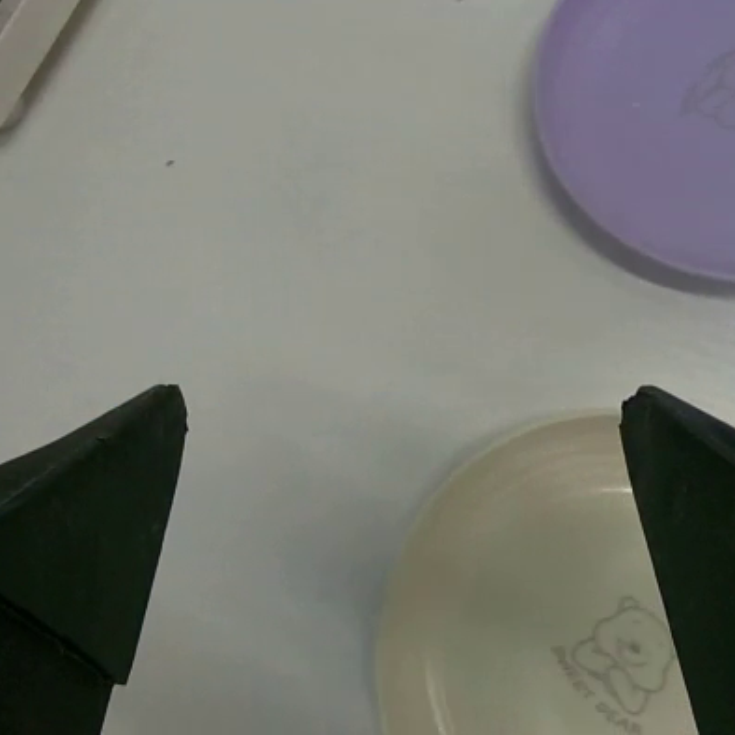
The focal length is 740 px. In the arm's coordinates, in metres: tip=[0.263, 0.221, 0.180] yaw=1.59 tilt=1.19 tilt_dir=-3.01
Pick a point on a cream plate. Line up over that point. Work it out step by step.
Cream plate: pixel (523, 627)
Where the gripper would land: (521, 477)
Error right in the image ≈ -0.002 m
Error up in the image ≈ -0.062 m
Image right, in the arm's axes = (cos(yaw), sin(yaw)) = (cos(1.59), sin(1.59)) = (-0.019, 1.000)
Image up, in the arm's axes = (-sin(yaw), cos(yaw)) = (-1.000, -0.019)
Move = error right × image right + error up × image up = -0.002 × (-0.019, 1.000) + (-0.062) × (-1.000, -0.019) = (0.062, -0.001) m
Target = tip + move = (0.263, 0.221) + (0.062, -0.001) = (0.325, 0.220) m
Length of the move = √(0.062² + (-0.001)²) = 0.062 m
Lined up before moving (within 0.02 m)? 0.062 ≥ 0.02, so no
